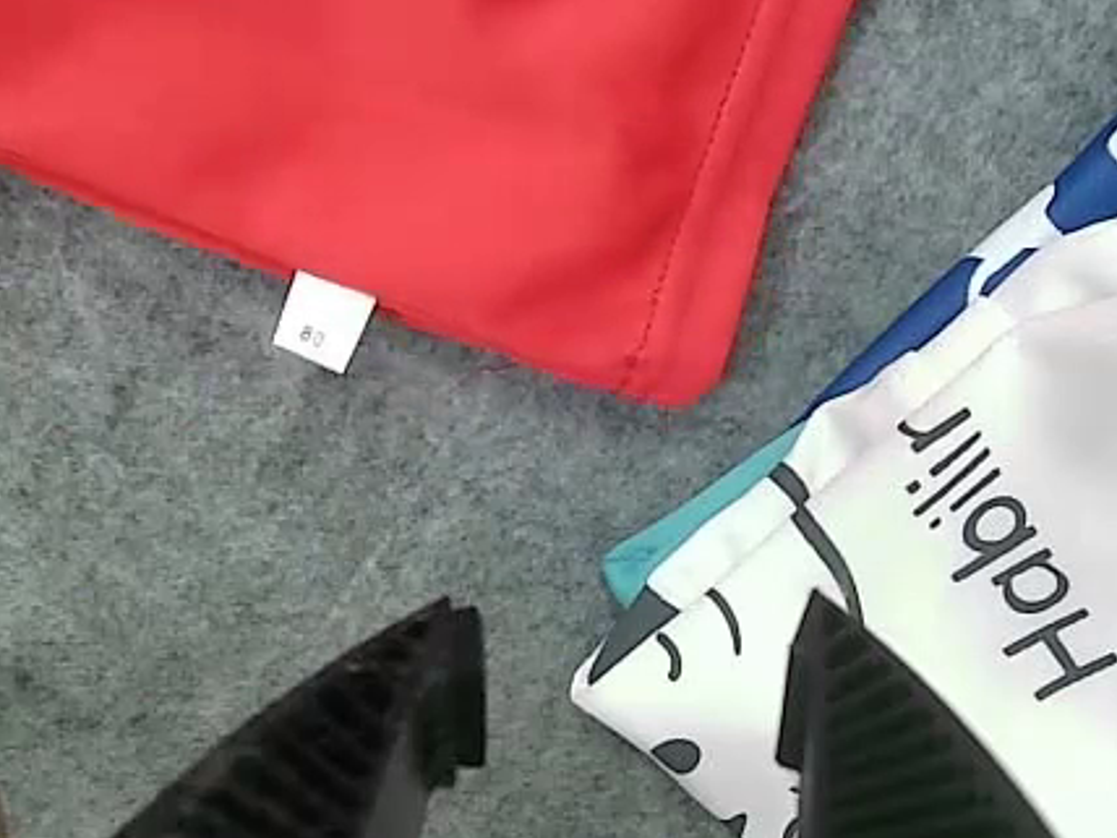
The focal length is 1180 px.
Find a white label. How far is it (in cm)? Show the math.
Position in the image: (324, 319)
Endpoints: (281, 308), (358, 336)
Size in the image = sqrt((358 - 281)**2 + (336 - 308)**2) = 82 px
Actual size ~ 1.5 cm
Distance = focal length * actual size / size in the image = 1180 * 1.5 / 82 = 21.6 cm
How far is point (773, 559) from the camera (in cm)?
23.1
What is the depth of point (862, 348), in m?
0.26
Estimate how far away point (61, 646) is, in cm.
25.7
